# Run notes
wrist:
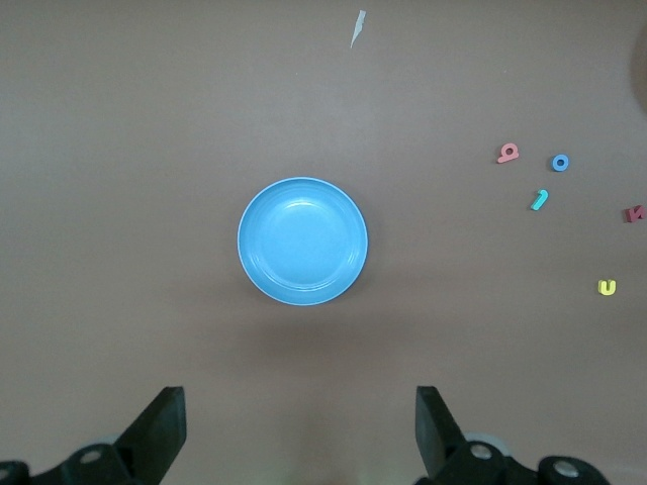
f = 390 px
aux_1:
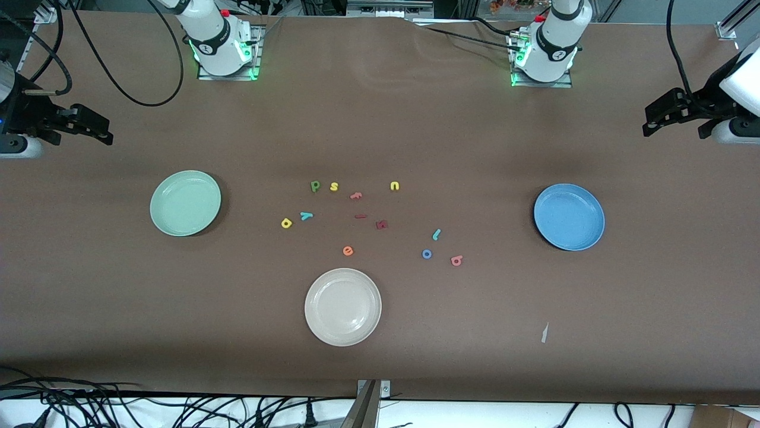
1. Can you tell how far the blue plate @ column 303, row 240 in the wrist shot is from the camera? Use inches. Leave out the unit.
24.1
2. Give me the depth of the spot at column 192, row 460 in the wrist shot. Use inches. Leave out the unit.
26.8
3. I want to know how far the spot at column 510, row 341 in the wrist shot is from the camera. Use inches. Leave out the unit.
25.4
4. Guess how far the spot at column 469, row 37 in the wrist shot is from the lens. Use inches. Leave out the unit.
22.4
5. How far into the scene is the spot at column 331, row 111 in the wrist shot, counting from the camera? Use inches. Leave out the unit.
23.2
